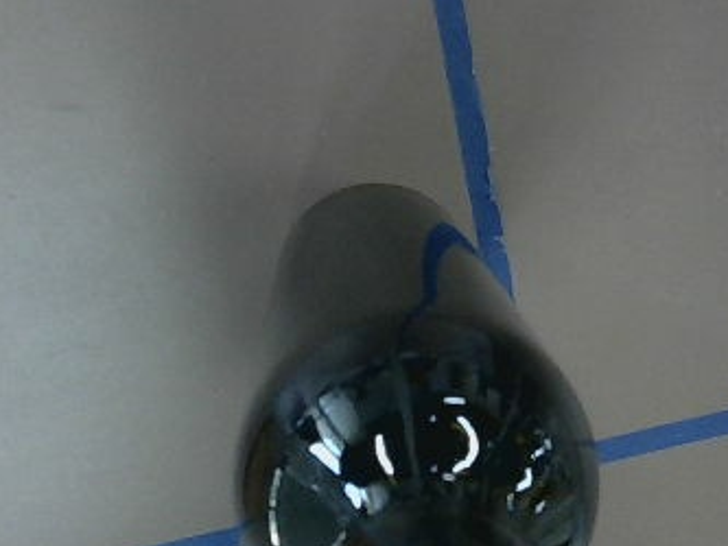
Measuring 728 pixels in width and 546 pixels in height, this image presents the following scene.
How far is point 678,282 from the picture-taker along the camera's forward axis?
1.205ft

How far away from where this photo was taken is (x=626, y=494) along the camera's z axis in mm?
386

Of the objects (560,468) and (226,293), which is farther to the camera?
(226,293)

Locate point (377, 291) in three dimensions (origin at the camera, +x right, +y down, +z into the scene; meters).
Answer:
(0.003, 0.004, 0.235)

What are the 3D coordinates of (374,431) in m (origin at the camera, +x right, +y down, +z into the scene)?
(0.002, 0.029, 0.186)

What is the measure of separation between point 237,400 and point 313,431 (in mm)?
180

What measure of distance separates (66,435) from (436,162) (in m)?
0.16

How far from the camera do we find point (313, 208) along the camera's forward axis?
347 mm

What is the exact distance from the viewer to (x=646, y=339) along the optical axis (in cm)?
37.2

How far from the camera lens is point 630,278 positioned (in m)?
0.36

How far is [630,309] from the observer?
0.37m

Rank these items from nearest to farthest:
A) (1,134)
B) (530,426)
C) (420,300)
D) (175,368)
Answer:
(530,426) < (420,300) < (1,134) < (175,368)

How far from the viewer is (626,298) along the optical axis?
0.37 meters

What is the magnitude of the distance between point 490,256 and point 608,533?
0.12 meters

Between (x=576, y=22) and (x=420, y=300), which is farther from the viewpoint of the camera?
(x=576, y=22)

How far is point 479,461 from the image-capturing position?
0.604 ft

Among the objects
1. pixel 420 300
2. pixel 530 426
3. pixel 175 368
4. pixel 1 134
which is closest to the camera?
pixel 530 426

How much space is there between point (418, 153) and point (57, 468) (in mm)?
172

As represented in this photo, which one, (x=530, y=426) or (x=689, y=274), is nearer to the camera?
(x=530, y=426)

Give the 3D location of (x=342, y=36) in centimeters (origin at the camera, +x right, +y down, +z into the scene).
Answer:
(-0.7, -7.7, 33.8)

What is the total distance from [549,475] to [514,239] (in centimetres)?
17.5

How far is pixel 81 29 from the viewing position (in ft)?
1.09

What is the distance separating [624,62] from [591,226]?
56 millimetres
